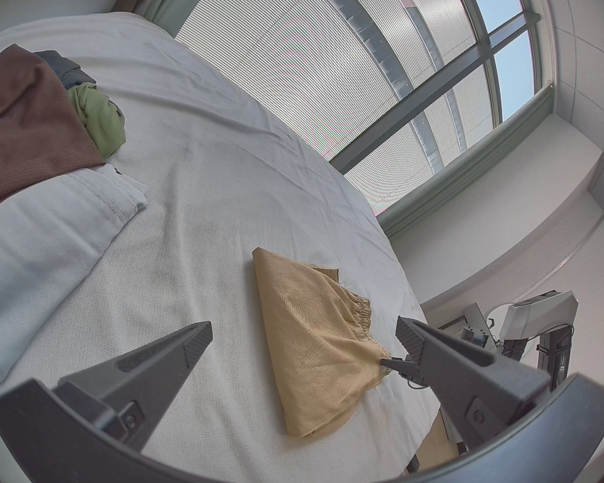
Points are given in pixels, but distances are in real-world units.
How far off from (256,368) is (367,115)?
1.53m

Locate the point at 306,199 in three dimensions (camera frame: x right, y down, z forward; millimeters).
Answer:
(15, -126, 583)

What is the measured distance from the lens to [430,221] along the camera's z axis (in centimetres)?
183.9

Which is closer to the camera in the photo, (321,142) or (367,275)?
(367,275)

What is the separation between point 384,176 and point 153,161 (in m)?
1.68

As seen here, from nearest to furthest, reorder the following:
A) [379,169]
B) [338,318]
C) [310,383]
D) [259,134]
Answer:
[310,383] → [338,318] → [259,134] → [379,169]

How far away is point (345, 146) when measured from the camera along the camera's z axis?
1377mm

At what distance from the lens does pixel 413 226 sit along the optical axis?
76.36 inches

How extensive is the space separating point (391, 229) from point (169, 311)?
205.1 cm

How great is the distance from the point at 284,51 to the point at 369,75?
56.5cm

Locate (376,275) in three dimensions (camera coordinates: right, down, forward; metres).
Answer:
(0.273, 0.126, 0.696)

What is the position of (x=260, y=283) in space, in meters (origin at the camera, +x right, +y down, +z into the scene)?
(-0.056, 0.056, 0.259)

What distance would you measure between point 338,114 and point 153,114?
47.83 inches

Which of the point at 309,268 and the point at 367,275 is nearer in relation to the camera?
the point at 309,268

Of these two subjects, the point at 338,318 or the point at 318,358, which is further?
the point at 338,318

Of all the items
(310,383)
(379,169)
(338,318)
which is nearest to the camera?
(310,383)

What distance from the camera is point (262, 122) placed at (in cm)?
70.8

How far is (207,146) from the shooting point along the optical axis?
34.8 cm

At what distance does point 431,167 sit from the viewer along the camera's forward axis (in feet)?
5.04

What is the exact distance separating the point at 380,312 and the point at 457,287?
1741 mm

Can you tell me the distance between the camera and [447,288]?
1596 mm

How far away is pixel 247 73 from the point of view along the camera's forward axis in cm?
84.3

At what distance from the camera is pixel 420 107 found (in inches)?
42.06
